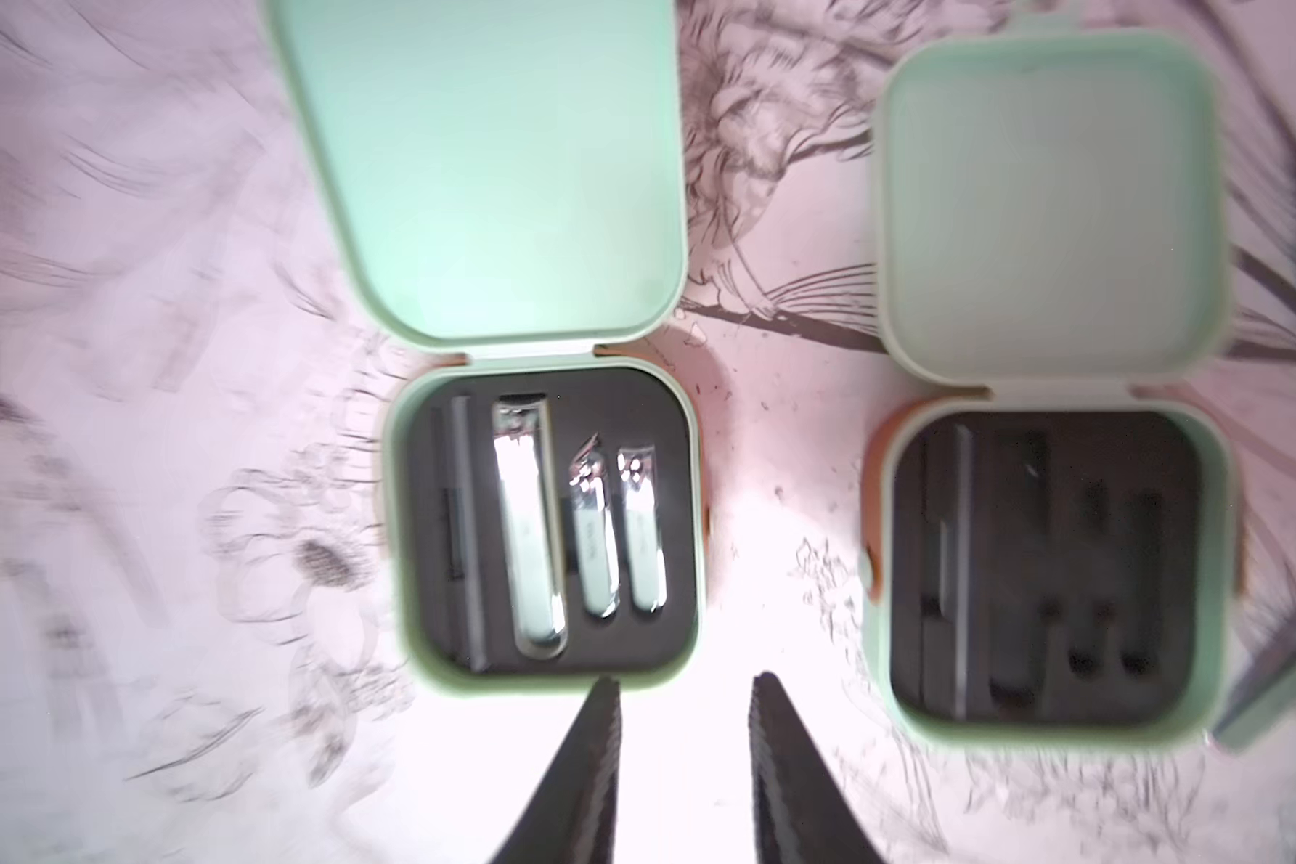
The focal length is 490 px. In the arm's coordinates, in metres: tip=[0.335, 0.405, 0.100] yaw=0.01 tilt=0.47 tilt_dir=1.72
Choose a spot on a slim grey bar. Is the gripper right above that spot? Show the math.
Slim grey bar: pixel (467, 528)
Where the gripper would land: (704, 587)
Offset right in the image ≈ -0.083 m
Offset up in the image ≈ 0.016 m
Image right, in the arm's axes = (cos(yaw), sin(yaw)) = (cos(0.01), sin(0.01)) = (1.000, 0.010)
Image up, in the arm's axes = (-sin(yaw), cos(yaw)) = (-0.010, 1.000)
Move = offset right × image right + offset up × image up = -0.083 × (1.000, 0.010) + 0.016 × (-0.010, 1.000) = (-0.083, 0.015) m
Goal = tip + move = (0.335, 0.405) + (-0.083, 0.015) = (0.252, 0.420) m
Length of the move = √((-0.083)² + 0.015²) = 0.084 m
Lined up (within 0.02 m)? 0.084 ≥ 0.02, so no
